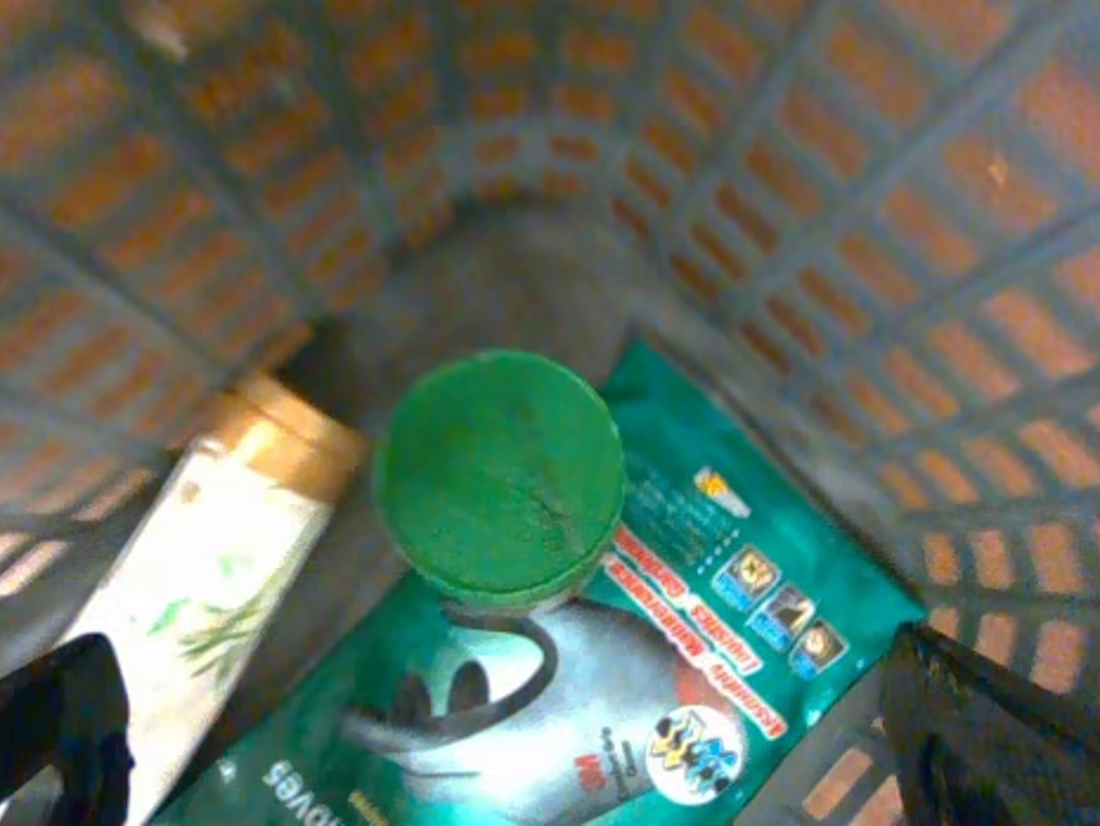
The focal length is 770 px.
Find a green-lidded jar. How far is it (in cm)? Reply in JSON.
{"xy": [500, 476], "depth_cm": 20.2}
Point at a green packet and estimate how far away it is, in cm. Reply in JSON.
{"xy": [720, 604], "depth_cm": 26.4}
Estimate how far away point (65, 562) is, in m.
0.261
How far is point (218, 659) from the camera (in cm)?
24.1
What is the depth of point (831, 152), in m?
0.190
